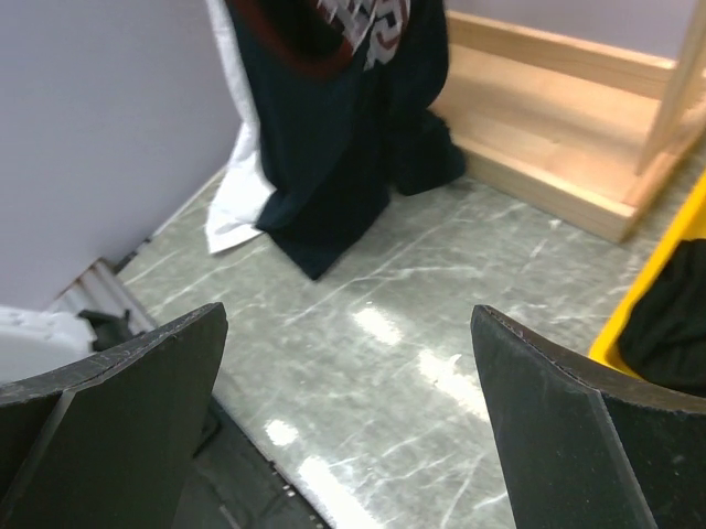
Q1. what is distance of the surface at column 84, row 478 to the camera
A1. 7.6 centimeters

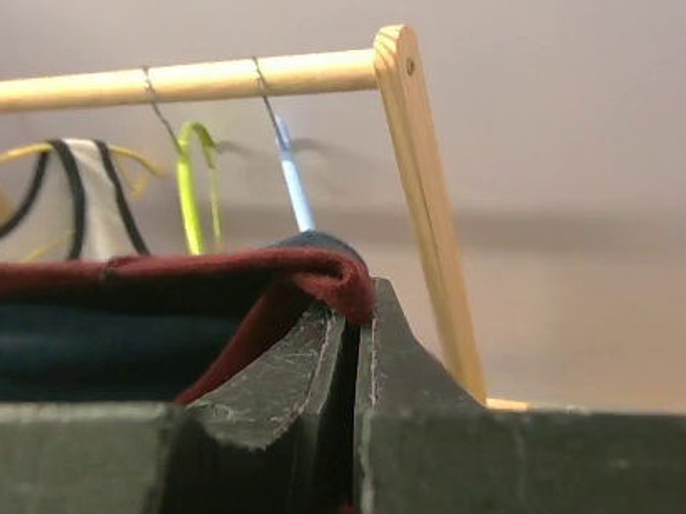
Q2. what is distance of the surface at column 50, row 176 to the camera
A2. 73.6 centimeters

